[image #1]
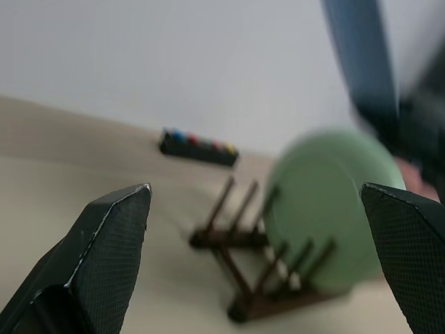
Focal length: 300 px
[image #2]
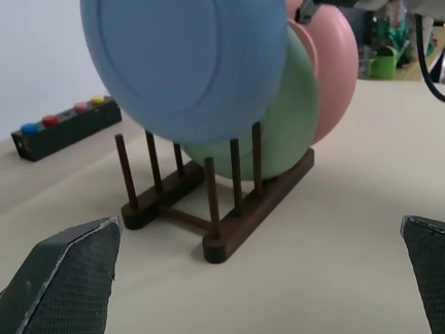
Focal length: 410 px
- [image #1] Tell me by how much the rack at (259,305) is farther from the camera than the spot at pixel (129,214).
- 216 millimetres
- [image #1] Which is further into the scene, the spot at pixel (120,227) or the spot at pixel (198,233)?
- The spot at pixel (198,233)
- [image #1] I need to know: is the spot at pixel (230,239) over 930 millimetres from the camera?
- No
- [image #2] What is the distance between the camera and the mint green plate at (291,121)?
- 369 millimetres
